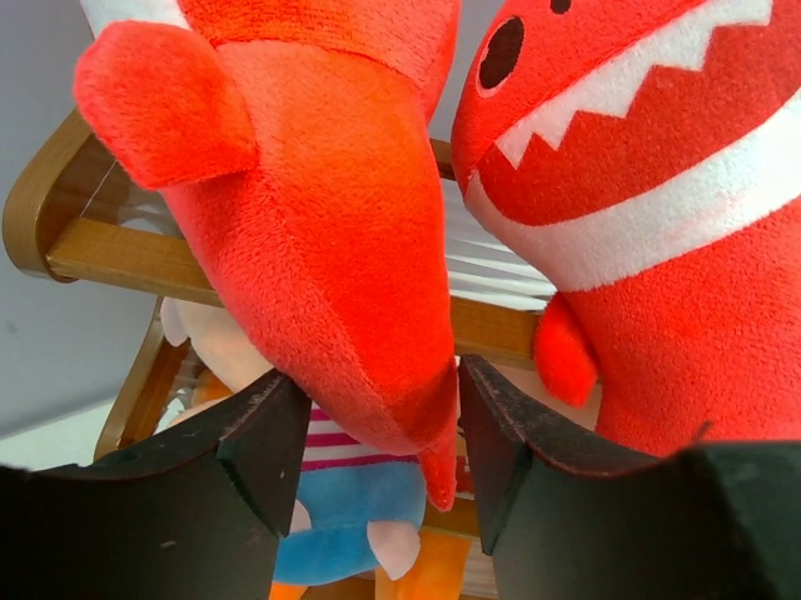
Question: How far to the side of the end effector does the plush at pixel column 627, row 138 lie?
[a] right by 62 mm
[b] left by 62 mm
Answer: a

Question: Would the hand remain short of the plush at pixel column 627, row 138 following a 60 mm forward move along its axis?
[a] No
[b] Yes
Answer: a

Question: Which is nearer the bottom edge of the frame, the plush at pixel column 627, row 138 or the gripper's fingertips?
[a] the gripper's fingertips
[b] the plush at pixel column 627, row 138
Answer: a

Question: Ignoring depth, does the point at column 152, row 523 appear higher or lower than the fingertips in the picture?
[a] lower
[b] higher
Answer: a

